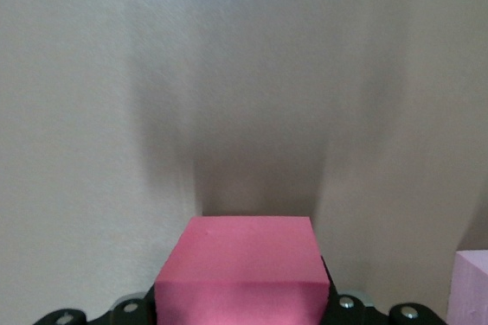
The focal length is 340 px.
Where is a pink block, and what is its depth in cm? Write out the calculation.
Position in the image: (241, 285)
Edges: (155, 284), (328, 284)
Size in the image = 328 - 155 = 173 px
True size ~ 5.8 cm
Distance from the camera = focal length * true size / size in the image = 340 * 5.8 / 173 = 11.4 cm
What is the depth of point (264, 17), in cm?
17.4
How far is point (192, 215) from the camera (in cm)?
18.8
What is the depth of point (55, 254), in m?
0.181
